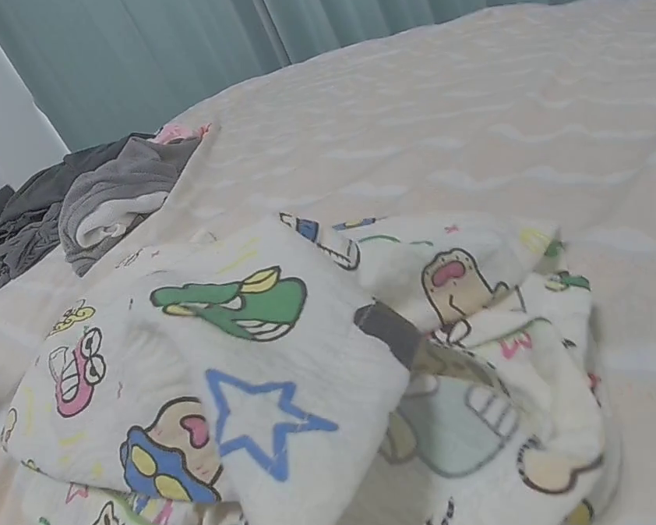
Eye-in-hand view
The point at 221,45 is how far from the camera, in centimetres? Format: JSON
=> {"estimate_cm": 158.5}
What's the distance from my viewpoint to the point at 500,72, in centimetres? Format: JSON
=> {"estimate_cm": 49.6}
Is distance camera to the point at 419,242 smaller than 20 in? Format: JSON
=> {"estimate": true}
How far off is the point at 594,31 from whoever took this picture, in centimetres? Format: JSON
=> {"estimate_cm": 56.2}
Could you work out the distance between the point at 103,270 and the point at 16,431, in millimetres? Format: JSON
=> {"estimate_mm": 268}
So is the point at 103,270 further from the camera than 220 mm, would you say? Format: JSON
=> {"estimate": true}
